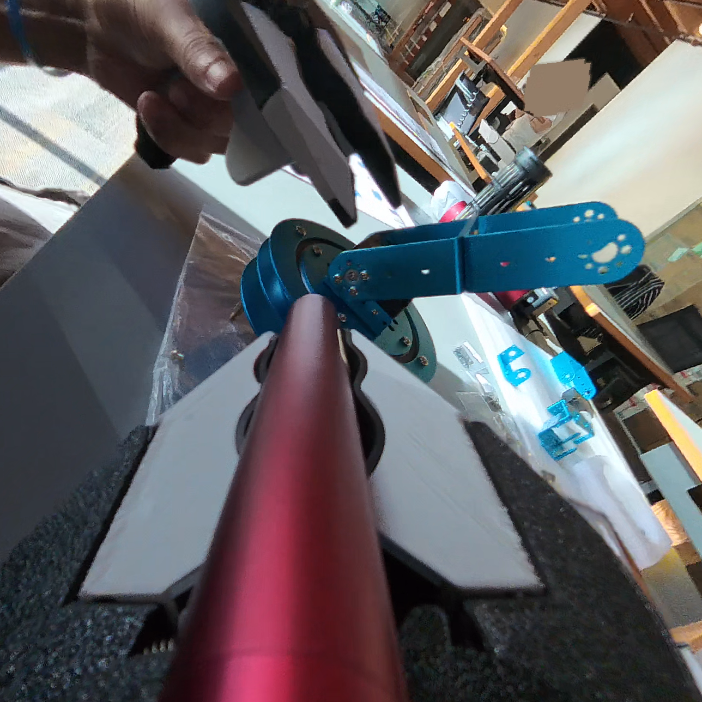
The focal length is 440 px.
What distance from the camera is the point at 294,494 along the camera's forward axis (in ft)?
0.203

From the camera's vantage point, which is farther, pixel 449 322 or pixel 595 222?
pixel 449 322

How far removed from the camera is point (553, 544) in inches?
2.75

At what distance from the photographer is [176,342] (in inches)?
9.43

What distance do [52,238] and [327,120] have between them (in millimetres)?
165

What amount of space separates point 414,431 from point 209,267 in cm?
25.0

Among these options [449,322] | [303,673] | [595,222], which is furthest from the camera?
[449,322]

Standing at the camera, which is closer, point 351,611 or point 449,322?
point 351,611

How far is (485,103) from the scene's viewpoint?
391.6 centimetres

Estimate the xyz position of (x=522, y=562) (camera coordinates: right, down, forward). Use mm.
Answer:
(26, 32, 67)

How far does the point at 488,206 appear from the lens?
25.56 inches

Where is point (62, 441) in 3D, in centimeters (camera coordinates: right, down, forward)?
(-11.7, 3.7, 16.6)

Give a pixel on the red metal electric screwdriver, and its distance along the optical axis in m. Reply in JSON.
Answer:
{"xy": [292, 593], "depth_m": 0.048}

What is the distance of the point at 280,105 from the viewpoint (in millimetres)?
199

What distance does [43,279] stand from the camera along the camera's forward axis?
20.8 centimetres

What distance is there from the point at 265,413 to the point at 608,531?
51.0 cm

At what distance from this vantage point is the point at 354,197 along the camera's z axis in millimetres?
217

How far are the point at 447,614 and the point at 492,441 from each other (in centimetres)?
3.8
